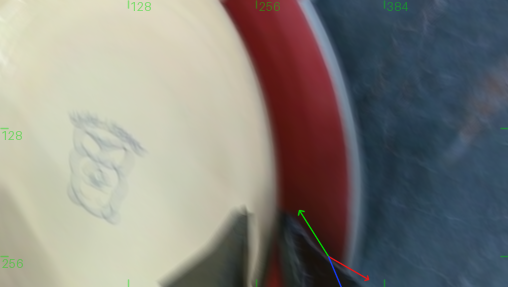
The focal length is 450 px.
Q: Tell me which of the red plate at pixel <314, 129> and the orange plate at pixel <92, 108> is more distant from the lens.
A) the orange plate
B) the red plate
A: A) the orange plate
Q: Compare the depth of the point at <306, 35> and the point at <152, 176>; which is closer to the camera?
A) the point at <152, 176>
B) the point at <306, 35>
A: B) the point at <306, 35>
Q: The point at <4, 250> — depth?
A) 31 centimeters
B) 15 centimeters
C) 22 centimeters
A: C) 22 centimeters
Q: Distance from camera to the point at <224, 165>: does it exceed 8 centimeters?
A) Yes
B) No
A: A) Yes
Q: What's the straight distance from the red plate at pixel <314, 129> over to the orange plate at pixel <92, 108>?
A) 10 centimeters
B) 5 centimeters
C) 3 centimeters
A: A) 10 centimeters
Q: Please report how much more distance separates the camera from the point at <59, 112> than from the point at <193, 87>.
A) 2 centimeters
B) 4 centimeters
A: B) 4 centimeters
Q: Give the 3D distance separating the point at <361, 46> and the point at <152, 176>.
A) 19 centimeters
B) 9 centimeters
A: B) 9 centimeters
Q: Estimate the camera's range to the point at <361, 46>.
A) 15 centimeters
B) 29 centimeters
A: A) 15 centimeters
